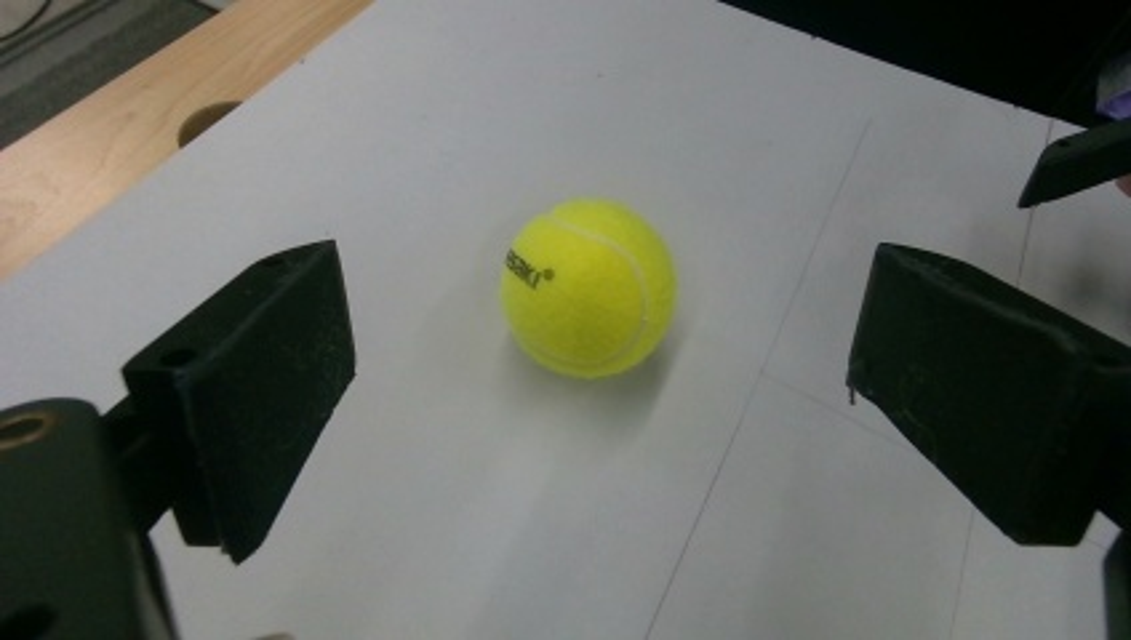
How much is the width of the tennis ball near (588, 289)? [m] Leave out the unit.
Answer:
0.06
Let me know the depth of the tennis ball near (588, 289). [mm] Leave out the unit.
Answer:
191
